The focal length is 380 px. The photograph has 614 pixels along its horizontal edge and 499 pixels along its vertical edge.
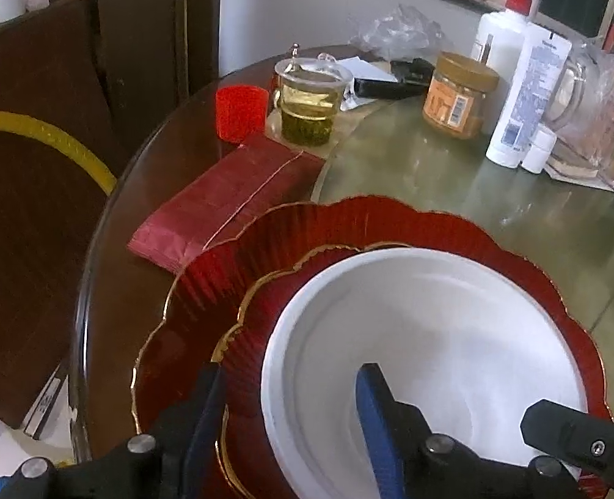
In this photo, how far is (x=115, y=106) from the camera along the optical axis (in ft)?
3.386

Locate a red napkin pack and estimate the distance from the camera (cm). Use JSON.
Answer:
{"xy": [228, 197], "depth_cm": 27.5}

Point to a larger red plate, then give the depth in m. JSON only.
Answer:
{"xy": [356, 228], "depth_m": 0.193}

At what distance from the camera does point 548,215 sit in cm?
34.7

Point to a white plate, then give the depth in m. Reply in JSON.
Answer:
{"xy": [423, 350], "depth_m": 0.159}

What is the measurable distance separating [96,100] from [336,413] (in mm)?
1124

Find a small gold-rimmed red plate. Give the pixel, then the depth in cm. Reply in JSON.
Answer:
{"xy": [252, 338], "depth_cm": 15.2}

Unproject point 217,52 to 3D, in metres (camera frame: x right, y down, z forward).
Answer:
(-0.392, -0.893, 1.498)

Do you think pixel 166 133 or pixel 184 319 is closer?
pixel 184 319

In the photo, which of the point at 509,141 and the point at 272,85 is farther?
the point at 272,85

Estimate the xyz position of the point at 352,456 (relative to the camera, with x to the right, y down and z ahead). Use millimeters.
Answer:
(17, 72, 117)

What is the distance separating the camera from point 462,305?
0.161m

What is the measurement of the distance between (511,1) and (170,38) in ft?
4.041

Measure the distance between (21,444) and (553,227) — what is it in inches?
47.49

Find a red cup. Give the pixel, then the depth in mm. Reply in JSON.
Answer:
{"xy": [240, 112], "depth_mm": 349}

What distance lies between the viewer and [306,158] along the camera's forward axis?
1.098ft

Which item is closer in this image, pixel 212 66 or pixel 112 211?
pixel 112 211

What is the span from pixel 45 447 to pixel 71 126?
0.871 meters

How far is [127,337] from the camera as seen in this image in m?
0.204

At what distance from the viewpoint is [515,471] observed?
66 mm

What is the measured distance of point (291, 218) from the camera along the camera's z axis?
181mm

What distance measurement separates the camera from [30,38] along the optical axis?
61.8 cm
